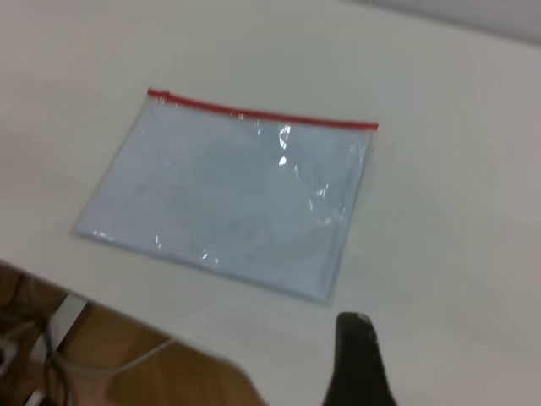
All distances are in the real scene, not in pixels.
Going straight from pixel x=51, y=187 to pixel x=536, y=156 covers 23.8 inches.
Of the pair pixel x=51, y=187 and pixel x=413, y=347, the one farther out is pixel x=51, y=187.
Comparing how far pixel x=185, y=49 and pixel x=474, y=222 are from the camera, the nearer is pixel x=474, y=222.
